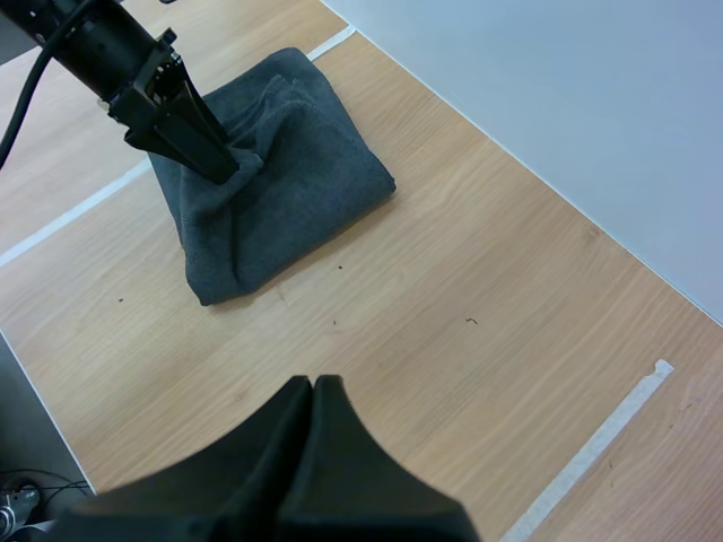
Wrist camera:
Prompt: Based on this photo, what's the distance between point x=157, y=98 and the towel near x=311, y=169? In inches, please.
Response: roughly 5.4 inches

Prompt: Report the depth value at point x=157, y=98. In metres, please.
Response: roughly 0.307 metres

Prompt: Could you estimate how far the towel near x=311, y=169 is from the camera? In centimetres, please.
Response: roughly 39.7 centimetres

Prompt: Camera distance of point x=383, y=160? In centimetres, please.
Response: roughly 41.9 centimetres

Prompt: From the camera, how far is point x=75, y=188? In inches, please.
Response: roughly 16.2 inches

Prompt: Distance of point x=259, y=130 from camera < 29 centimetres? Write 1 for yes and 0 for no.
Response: 0

